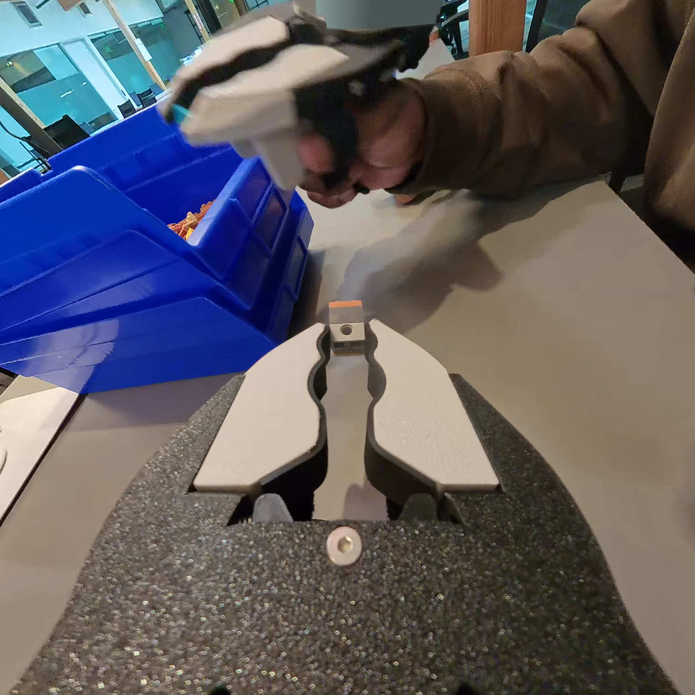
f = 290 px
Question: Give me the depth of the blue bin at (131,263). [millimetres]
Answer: 171

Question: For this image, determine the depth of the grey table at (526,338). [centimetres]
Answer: 20.9

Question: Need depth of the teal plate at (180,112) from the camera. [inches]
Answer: 6.0

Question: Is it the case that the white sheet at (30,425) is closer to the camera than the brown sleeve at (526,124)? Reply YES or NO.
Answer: NO

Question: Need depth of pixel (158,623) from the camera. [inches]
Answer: 1.6

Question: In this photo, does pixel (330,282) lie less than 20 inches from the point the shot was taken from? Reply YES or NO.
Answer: YES

